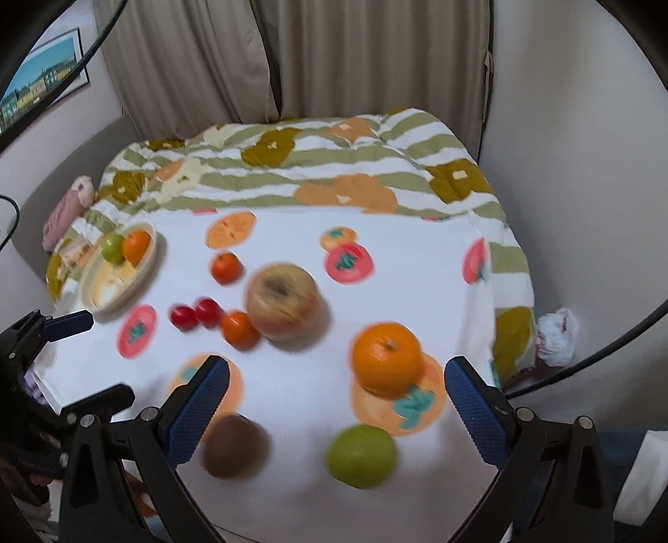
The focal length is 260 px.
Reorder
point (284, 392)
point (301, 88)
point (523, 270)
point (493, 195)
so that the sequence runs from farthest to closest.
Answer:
point (301, 88), point (493, 195), point (523, 270), point (284, 392)

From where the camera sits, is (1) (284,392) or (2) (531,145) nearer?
(1) (284,392)

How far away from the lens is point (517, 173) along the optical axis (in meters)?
0.736

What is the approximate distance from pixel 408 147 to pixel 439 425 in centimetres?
92.0

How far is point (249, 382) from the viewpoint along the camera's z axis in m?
0.228

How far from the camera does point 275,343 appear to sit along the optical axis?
0.251 m

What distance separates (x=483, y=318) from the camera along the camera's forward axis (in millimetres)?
197

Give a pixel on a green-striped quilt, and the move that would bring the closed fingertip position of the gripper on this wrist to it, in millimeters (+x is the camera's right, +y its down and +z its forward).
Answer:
(317,167), offset (-53, -407, 618)

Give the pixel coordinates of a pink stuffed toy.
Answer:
(67,209)

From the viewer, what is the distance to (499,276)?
0.439m

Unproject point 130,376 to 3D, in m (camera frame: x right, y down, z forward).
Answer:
(-0.257, 0.114, 0.230)

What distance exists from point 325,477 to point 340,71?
4.577 ft

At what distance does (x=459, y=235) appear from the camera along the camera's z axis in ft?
0.995

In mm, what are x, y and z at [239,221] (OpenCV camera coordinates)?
(-147, -100, 372)

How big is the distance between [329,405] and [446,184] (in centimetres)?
70.0

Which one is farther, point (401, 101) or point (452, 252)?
point (401, 101)

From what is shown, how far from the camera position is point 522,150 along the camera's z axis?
66.5 cm

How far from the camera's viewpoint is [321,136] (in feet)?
2.601

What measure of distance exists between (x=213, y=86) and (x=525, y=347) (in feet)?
5.401
